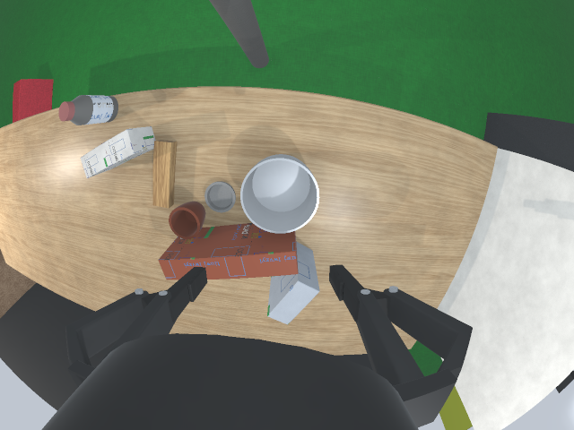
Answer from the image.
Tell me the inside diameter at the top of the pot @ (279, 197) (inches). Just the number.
3.8

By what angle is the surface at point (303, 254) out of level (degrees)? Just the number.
90

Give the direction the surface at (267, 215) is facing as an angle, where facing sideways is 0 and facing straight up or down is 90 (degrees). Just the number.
4

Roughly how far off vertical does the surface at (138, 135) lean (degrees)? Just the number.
0

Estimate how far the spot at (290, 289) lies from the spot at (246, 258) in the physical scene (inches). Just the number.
2.9

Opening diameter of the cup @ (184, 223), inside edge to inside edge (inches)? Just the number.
1.8

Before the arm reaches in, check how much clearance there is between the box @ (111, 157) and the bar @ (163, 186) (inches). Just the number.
0.2

